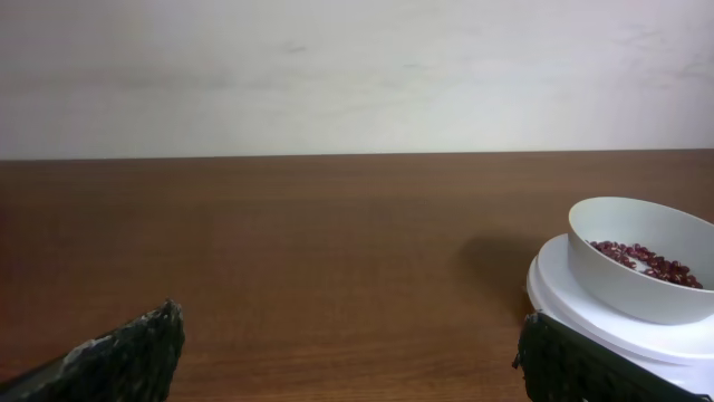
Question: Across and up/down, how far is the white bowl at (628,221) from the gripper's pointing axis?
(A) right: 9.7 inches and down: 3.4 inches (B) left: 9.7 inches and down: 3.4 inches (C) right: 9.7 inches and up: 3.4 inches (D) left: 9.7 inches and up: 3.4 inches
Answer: (A)

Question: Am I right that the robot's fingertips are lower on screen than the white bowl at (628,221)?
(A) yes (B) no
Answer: (A)

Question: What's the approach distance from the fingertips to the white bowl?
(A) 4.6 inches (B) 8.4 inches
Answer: (B)

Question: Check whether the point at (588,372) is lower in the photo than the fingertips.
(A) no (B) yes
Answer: (B)

